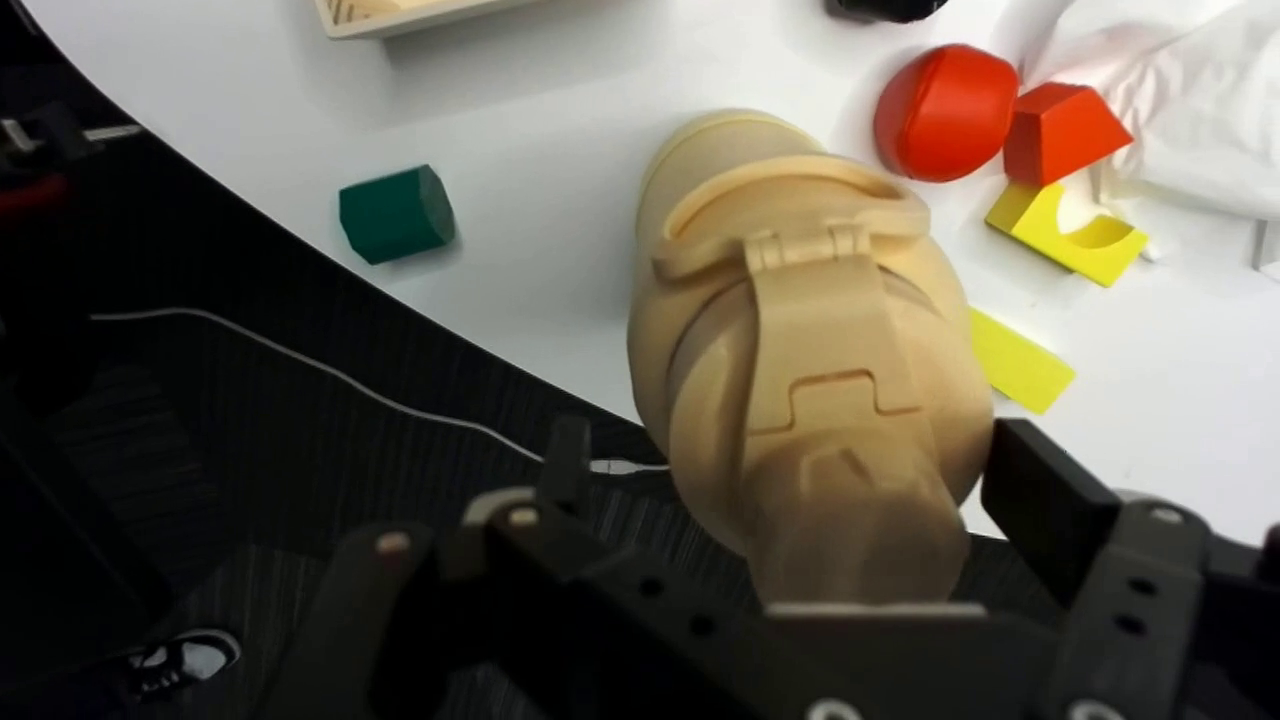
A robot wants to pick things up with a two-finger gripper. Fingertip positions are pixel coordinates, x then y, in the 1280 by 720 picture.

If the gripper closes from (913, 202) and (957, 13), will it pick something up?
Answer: Yes

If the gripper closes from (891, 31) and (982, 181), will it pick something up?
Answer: Yes

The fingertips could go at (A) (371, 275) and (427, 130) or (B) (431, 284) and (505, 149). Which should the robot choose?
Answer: A

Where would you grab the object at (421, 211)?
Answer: [[362, 270], [454, 145]]

